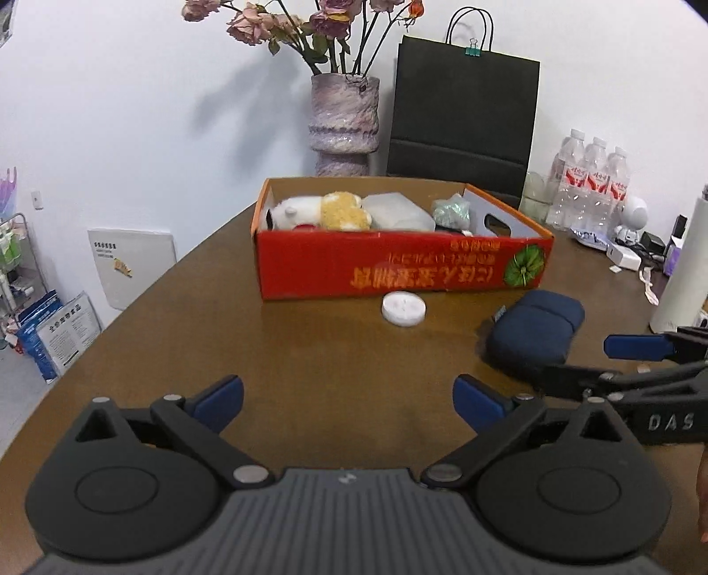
1. Which has the larger depth value, the red box @ [402, 269] or the point at [301, 111]?
point at [301, 111]
2. Which is closer: the point at [473, 373], the pale block @ [396, 211]?
point at [473, 373]
3. Which lies at a shorter distance from the camera: the point at [452, 428] or the black paper bag @ [462, 120]?
point at [452, 428]
4. Is the point at [154, 245] nearer the camera than the brown table @ [309, 354], or is it the reverse?
brown table @ [309, 354]
5. So how far is the point at [348, 196] from the pale block @ [396, 211] in centimetres?
7.0
6. I want to know how far the black paper bag @ [462, 120] is from the red box @ [402, 269]. Measure in centimetres.
34.9
7. Looking at this photo, what's the depth of the point at [357, 270] in centimetres?
29.2
